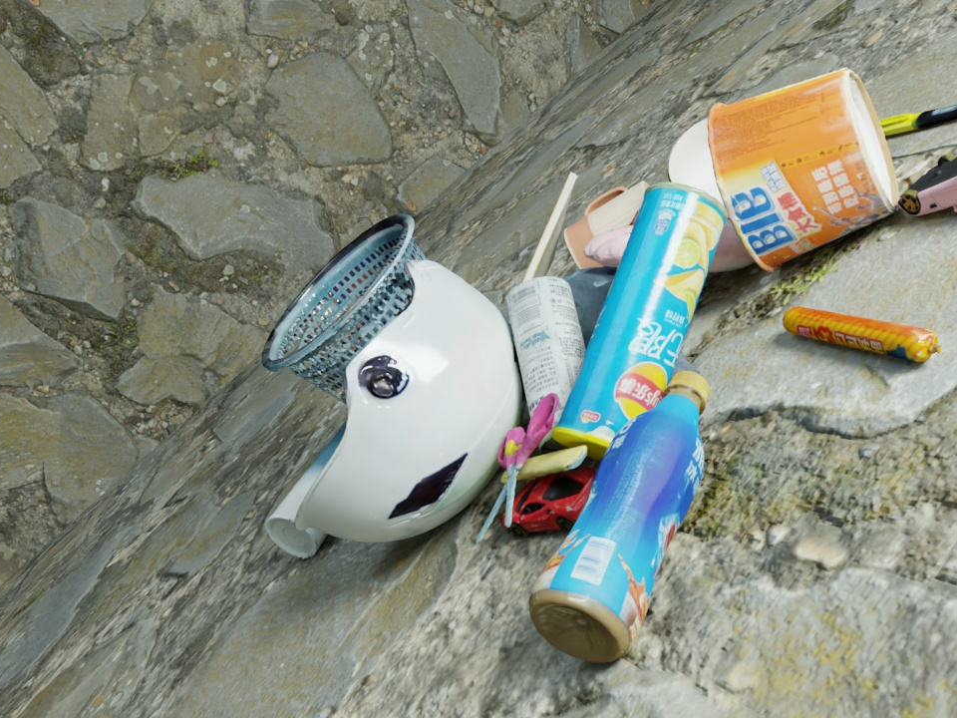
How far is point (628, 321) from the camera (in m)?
0.658
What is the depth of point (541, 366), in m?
0.738
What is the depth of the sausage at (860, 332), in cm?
61.5
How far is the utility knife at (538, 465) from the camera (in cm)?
69.4
